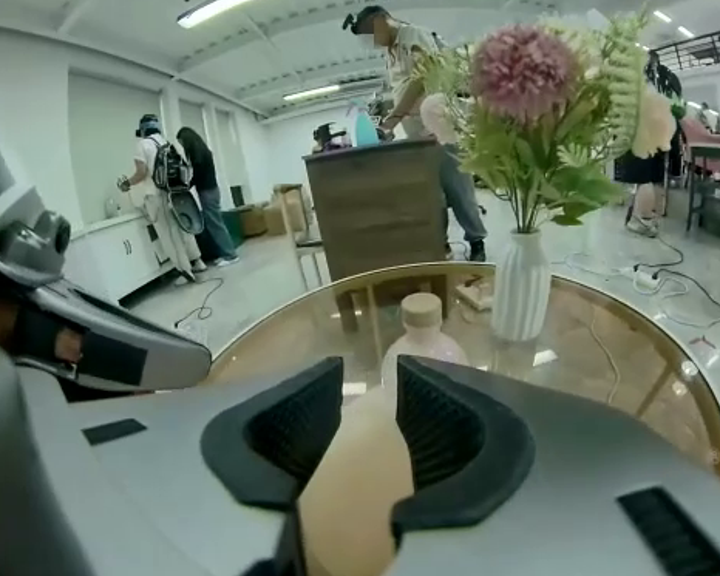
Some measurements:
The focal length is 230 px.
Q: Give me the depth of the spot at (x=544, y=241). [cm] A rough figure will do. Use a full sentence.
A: Looking through the camera, the spot at (x=544, y=241) is about 150 cm away.
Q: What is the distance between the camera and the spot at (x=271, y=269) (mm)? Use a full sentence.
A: Looking through the camera, the spot at (x=271, y=269) is about 2062 mm away.
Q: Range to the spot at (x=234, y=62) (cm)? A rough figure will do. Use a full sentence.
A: The spot at (x=234, y=62) is at a depth of 226 cm.
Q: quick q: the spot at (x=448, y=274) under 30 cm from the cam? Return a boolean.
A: false
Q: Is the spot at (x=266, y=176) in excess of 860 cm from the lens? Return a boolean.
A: false
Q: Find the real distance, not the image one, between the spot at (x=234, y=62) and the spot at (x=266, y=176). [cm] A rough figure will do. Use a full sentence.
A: The 3D distance between the spot at (x=234, y=62) and the spot at (x=266, y=176) comes to 234 cm.
